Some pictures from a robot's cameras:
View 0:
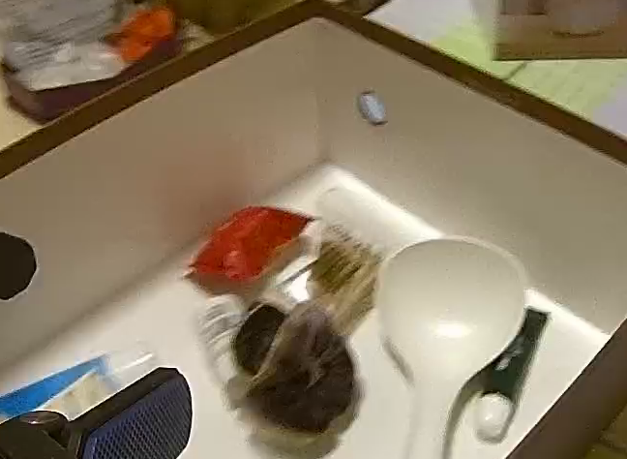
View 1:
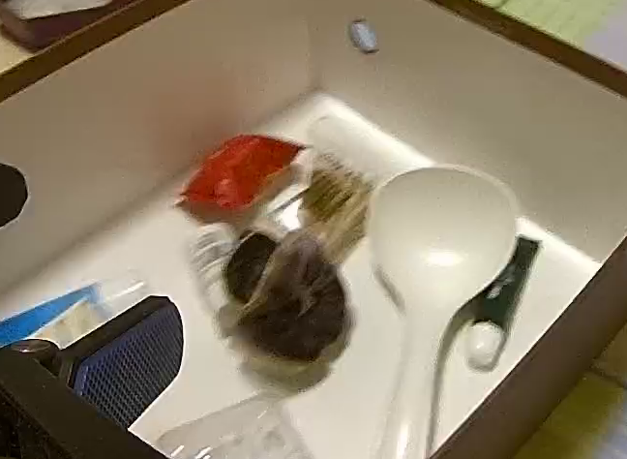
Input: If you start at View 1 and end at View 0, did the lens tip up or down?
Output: up
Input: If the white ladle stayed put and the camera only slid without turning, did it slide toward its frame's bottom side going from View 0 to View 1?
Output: yes
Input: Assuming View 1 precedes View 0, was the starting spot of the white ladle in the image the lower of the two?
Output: no
